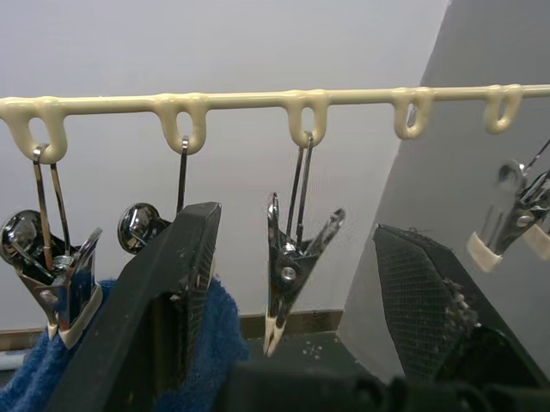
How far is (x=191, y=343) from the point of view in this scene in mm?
70

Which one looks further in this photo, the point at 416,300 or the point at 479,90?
the point at 479,90

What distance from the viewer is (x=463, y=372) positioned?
0.218 feet

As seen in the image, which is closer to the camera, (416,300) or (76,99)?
(416,300)

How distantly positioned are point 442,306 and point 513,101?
178mm

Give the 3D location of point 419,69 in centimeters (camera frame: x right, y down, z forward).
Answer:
(35.2, -33.2, 81.3)

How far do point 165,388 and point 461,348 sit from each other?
61mm

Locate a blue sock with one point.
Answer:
(207, 344)

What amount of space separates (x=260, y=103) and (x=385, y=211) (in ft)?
2.969

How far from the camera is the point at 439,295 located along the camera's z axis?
7.2 cm

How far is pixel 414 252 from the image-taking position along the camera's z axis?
84mm

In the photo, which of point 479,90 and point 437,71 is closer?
point 479,90

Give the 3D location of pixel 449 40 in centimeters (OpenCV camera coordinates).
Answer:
(37.1, -35.0, 70.6)

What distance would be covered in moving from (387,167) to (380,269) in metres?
0.917

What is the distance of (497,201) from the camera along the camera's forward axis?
0.176m

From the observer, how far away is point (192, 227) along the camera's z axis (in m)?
0.081

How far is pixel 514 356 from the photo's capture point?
0.203 feet

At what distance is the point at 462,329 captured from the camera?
65 mm
